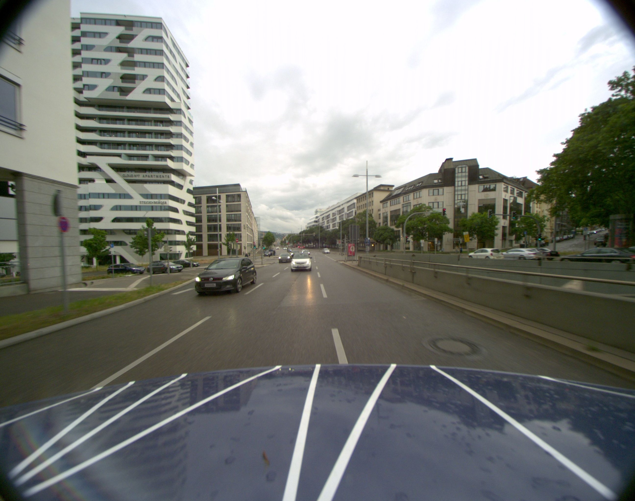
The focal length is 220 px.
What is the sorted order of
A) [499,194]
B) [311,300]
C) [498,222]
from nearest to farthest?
[311,300], [498,222], [499,194]

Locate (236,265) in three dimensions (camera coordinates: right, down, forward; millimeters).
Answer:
(-3835, 597, 10374)

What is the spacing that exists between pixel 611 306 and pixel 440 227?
44.1m

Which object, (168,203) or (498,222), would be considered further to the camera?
(168,203)

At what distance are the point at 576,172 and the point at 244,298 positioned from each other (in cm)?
3061

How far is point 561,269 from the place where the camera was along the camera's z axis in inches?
456

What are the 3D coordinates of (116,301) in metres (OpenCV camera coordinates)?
(-7.05, 1.67, 7.76)

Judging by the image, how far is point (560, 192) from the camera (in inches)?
1045

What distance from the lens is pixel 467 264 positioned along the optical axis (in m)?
18.3

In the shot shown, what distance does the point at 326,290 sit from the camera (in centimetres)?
969

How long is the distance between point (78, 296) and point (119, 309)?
527 centimetres

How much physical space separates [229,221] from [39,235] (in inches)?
2885

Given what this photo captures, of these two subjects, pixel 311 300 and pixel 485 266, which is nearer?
pixel 311 300

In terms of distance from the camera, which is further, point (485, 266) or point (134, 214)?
point (134, 214)

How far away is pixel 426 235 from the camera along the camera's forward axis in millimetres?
55619

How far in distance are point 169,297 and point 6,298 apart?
20.3 feet

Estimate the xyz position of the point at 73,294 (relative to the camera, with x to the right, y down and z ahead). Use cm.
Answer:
(-1101, 187, 1001)

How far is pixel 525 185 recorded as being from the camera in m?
75.4

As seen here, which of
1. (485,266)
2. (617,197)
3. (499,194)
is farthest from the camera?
(499,194)

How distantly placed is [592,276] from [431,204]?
56.9 metres

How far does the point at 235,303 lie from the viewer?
25.0 ft

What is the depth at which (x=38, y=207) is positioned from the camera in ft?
31.8

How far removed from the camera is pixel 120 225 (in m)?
57.3
